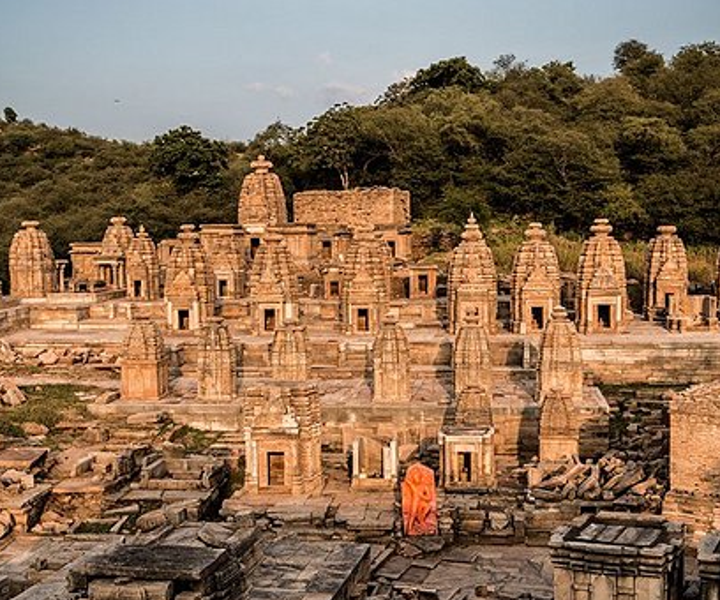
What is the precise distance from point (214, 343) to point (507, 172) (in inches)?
1102

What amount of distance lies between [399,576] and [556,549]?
6.97 m

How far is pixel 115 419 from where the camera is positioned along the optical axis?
2426 cm

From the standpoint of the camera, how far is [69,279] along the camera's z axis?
150ft

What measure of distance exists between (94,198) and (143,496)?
44.9m

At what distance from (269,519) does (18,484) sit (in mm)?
4868

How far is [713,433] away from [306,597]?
8994 mm

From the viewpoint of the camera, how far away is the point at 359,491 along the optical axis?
1995cm

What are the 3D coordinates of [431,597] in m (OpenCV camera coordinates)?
(0.90, 3.74, 13.63)

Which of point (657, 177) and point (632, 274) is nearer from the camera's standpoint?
point (632, 274)

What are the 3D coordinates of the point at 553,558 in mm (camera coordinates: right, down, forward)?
(1583, 2118, 8857)

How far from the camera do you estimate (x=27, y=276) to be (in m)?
39.1

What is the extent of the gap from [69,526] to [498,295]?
21335 mm

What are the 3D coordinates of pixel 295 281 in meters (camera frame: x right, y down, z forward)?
(-2.19, -0.63, 37.70)

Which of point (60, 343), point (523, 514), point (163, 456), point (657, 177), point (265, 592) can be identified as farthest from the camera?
point (657, 177)

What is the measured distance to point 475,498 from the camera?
18694 mm

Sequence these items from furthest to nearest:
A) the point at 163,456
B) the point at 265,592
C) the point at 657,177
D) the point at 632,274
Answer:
1. the point at 657,177
2. the point at 632,274
3. the point at 163,456
4. the point at 265,592

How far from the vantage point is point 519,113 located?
5686cm

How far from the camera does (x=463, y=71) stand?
6834cm

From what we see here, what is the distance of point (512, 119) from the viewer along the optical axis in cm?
5513

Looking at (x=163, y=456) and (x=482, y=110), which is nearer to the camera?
(x=163, y=456)

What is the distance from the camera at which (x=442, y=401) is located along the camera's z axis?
23.6 metres
